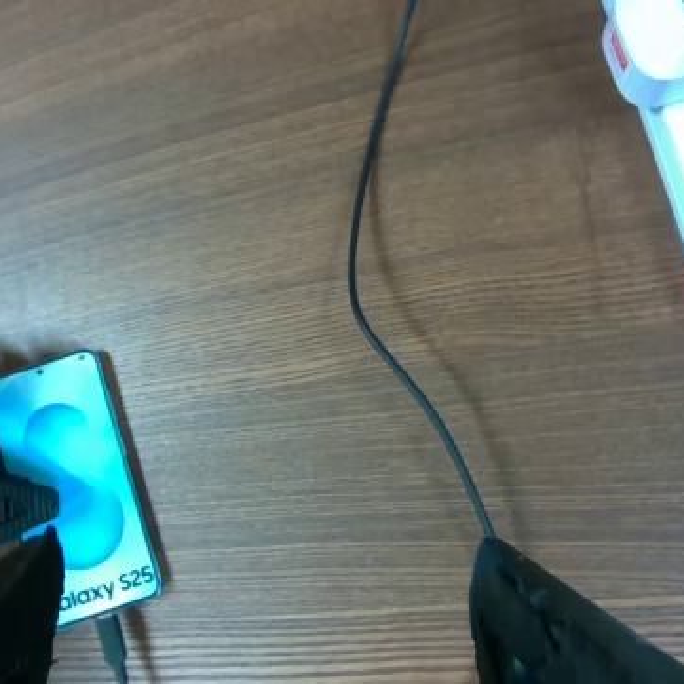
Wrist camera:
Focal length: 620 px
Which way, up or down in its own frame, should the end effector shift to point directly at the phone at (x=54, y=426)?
down
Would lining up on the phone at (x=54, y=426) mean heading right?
No.
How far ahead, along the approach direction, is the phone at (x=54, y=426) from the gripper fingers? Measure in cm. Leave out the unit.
22.7
